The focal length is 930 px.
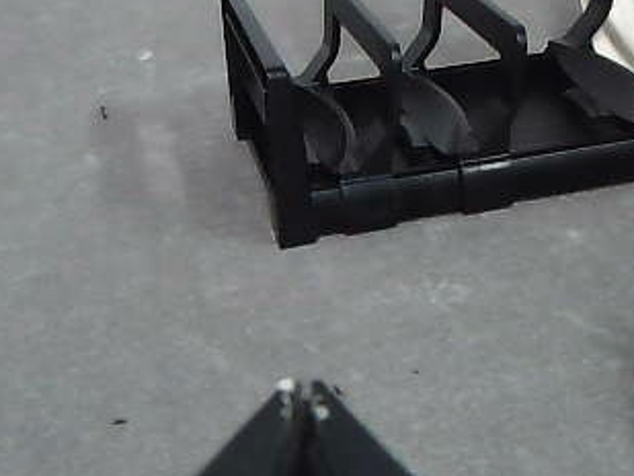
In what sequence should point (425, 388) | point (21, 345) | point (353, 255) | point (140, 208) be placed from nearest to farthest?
point (425, 388) < point (21, 345) < point (353, 255) < point (140, 208)

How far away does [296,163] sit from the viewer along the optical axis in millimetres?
372

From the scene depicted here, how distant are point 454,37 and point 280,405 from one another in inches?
18.97

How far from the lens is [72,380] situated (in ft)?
1.052

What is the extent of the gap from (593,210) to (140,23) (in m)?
0.346

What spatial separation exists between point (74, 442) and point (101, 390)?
0.077ft

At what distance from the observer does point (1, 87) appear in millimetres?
537

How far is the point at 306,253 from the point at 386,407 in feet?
0.311

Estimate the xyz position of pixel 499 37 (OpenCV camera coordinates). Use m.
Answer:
(0.076, -0.083, 0.388)

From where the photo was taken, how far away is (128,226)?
404 mm

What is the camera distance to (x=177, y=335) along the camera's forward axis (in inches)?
13.36

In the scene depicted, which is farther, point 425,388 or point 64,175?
point 64,175

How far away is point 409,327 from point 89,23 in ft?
1.252

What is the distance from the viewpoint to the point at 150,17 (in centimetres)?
62.8

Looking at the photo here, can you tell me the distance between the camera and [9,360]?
33.1 centimetres

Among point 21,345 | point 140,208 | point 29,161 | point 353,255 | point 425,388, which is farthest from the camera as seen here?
point 29,161

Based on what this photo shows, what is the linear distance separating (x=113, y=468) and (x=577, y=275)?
18.8 centimetres

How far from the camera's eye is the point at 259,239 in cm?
39.2

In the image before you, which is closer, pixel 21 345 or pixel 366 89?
pixel 21 345

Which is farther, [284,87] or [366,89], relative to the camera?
[366,89]

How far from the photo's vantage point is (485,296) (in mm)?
353

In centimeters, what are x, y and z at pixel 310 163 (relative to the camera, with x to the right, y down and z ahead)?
(-0.3, -3.3, 40.9)

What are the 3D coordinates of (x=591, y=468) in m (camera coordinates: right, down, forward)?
(0.082, 0.069, 0.281)
